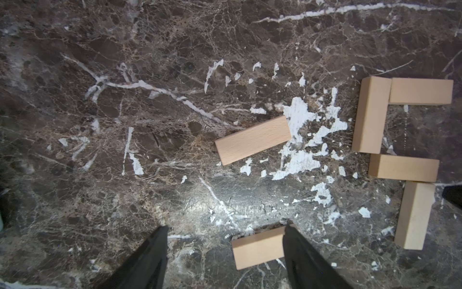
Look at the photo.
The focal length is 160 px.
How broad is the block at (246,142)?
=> About 29 mm.
